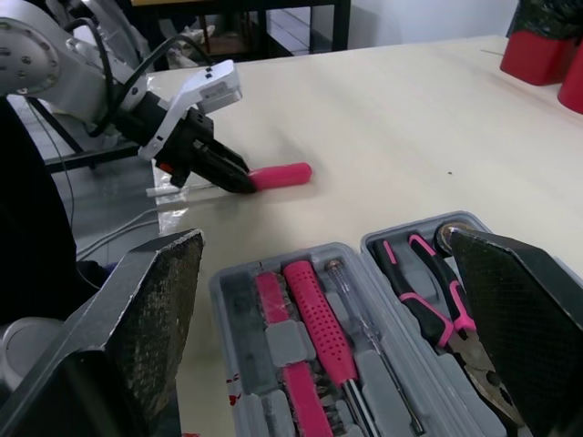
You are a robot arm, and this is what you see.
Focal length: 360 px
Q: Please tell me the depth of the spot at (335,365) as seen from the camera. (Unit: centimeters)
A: Approximately 22.5 cm.
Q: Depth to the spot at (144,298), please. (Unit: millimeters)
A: Somewhere near 65 mm.
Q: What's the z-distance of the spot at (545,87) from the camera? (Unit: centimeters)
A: About 56.0 cm from the camera.
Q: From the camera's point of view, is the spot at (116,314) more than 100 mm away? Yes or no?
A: No.
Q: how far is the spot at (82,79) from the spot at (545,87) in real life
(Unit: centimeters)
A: I'd say 64.2 cm.
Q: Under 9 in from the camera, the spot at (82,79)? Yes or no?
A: No.
